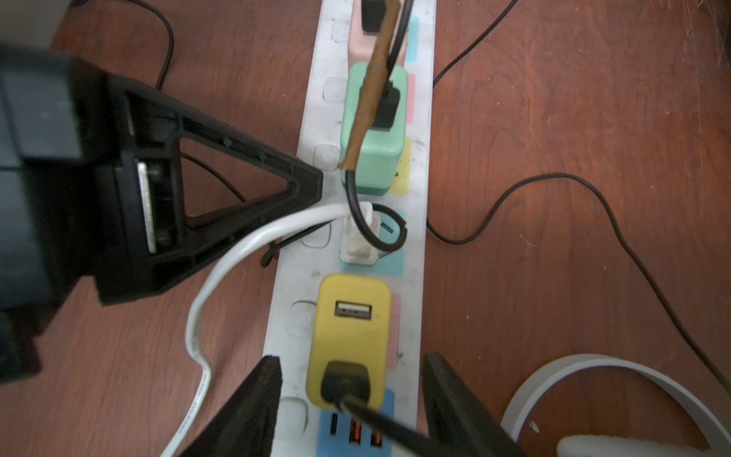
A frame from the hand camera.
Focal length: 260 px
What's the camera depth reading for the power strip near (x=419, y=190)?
about 167 millimetres

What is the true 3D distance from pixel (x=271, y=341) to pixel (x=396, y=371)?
about 72 millimetres

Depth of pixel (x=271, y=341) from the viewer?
about 146 millimetres

